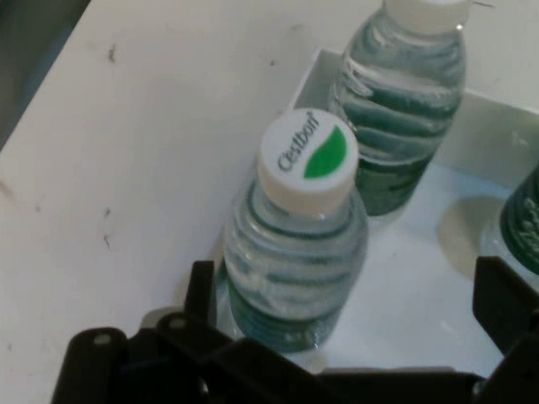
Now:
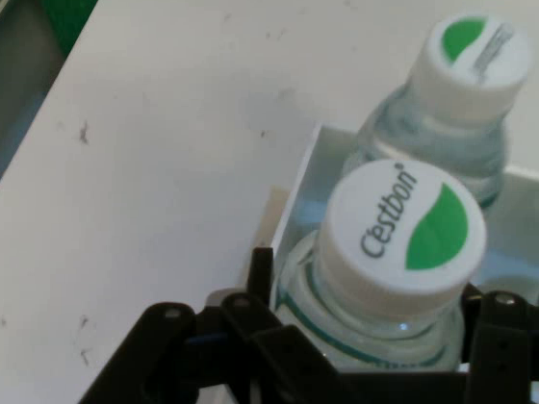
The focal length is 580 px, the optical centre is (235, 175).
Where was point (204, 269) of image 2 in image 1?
[212, 176]
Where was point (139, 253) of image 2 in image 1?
[156, 160]
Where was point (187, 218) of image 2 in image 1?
[199, 133]
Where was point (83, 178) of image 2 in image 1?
[109, 93]
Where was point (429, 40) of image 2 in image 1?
out of view
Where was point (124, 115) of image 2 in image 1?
[148, 40]
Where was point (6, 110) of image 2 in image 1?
[38, 38]
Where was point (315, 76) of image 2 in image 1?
[324, 12]
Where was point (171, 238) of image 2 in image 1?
[185, 148]
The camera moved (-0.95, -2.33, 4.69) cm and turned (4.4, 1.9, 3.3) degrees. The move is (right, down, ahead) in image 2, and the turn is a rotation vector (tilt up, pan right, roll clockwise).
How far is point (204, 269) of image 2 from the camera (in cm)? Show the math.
Same point in image 1: (212, 176)
Lens distortion: small
Without the rotation = (212, 176) rotated by (-4.4, -1.9, -3.3) degrees = (194, 223)
Disparity in y = 223 - 269 = -46 px
Pixels from centre = 223 - 175 = 48 px
Depth = (focal length * move down - pixels from centre * move ahead) / disparity = (580 * (-2.33) - 48 * 4.69) / (-46) = (-1351.4 - 225.12) / (-46) = -1576.52 / (-46) = 34.3 cm
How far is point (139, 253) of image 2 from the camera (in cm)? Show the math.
Same point in image 1: (156, 160)
Lens distortion: small
Without the rotation = (156, 160) rotated by (-4.4, -1.9, -3.3) degrees = (137, 210)
Disparity in y = 210 - 253 = -43 px
Pixels from centre = 210 - 175 = 35 px
Depth = (focal length * move down - pixels from centre * move ahead) / disparity = (580 * (-2.33) - 35 * 4.69) / (-43) = (-1351.4 - 164.15) / (-43) = -1515.55 / (-43) = 35.2 cm
